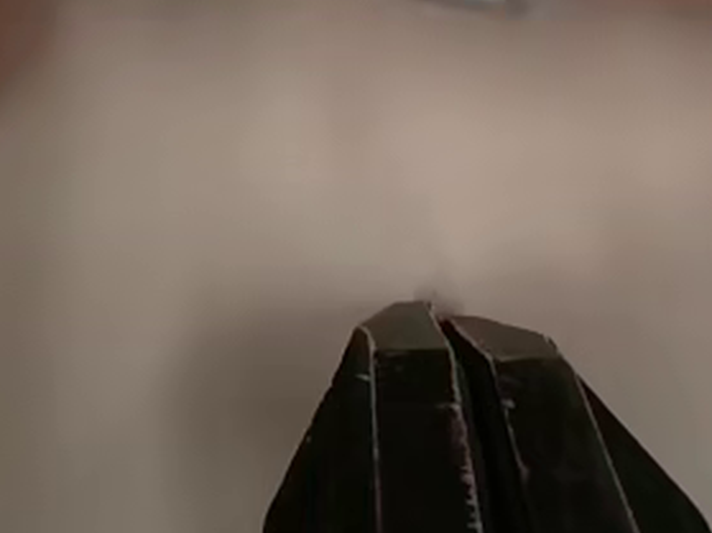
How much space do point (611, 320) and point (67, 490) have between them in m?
0.061

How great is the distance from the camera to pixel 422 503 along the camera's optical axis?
6.6cm

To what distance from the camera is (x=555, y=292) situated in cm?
11.2

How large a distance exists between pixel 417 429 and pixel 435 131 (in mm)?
51

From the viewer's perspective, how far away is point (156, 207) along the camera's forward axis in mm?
112

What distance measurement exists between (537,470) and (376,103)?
0.057 metres

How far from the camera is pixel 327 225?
0.367 ft

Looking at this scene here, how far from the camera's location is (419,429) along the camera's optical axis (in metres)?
0.072

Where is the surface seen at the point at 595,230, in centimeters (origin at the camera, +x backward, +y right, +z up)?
(-11.3, 2.7, 0.4)

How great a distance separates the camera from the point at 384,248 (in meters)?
0.112

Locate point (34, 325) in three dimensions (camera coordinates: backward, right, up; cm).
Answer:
(-11.0, -3.5, -0.6)

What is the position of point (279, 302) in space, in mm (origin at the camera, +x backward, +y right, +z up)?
(-111, -8, -4)

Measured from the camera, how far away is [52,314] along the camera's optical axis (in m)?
0.110

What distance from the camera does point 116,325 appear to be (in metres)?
0.110

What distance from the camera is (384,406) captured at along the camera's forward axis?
7.4 centimetres

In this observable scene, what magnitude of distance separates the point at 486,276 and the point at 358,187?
0.056 ft
